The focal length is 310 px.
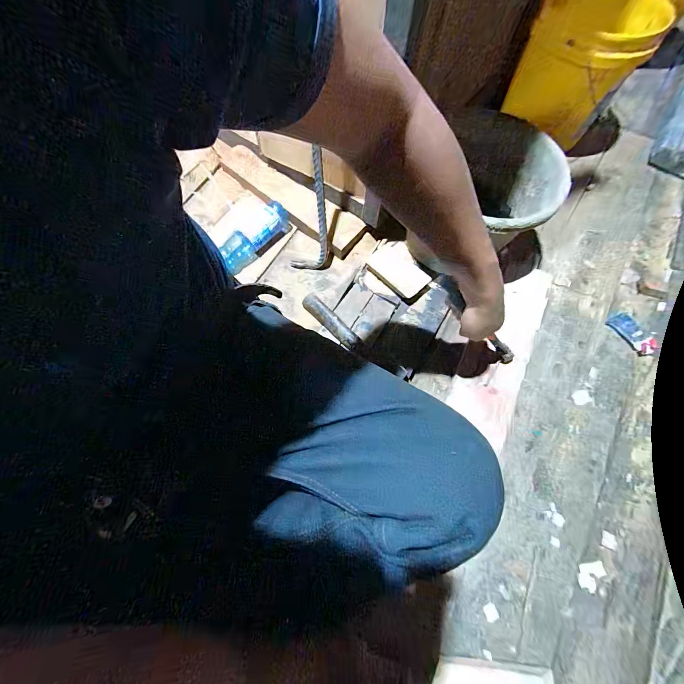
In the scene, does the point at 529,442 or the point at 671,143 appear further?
the point at 671,143

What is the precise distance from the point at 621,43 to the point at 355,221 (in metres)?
0.605

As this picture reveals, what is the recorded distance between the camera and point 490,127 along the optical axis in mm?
635

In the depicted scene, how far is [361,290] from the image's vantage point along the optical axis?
676 mm

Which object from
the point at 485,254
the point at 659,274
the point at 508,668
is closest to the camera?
the point at 485,254

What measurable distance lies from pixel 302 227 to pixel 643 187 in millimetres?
863

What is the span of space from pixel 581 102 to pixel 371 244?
0.582 meters

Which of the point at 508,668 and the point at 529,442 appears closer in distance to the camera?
the point at 508,668

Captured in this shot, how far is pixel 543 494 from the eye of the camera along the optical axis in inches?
20.86

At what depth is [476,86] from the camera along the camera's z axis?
0.787m

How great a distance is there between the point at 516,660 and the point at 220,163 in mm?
1104

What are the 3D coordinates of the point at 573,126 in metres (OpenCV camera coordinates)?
(0.565, -0.526, 0.770)

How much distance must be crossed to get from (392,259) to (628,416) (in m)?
0.539

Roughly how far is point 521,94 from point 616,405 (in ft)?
2.411

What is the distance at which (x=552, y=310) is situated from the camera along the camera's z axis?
0.654 meters

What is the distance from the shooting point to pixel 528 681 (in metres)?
0.425

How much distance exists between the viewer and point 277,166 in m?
0.721

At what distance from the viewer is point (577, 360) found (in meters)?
0.618

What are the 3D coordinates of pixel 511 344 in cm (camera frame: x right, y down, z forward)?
(30.9, 0.5, 57.3)

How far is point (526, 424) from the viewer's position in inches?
22.36

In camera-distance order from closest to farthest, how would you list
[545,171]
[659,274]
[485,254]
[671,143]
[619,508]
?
[485,254]
[619,508]
[545,171]
[659,274]
[671,143]

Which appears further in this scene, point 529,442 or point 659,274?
point 659,274

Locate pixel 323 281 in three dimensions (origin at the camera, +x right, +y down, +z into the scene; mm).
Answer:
(-40, -134, 691)
